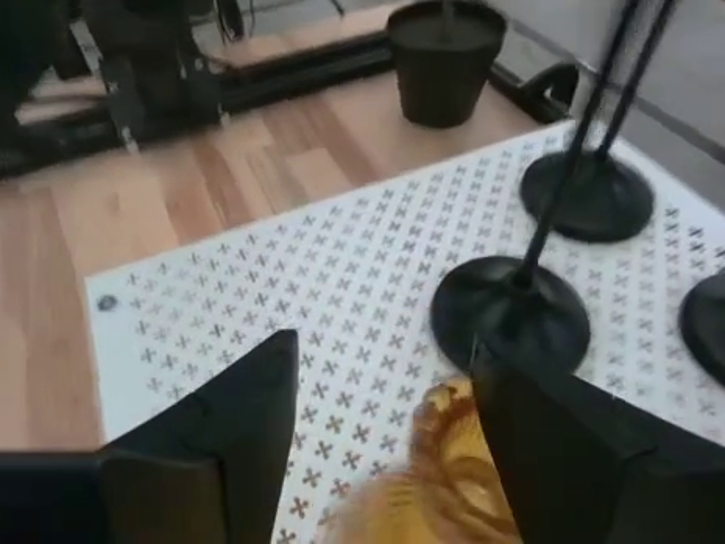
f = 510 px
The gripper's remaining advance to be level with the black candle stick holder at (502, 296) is 10 centimetres.
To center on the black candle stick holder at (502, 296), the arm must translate right.
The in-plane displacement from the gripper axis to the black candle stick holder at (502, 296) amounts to 6 centimetres to the right and 3 centimetres down.
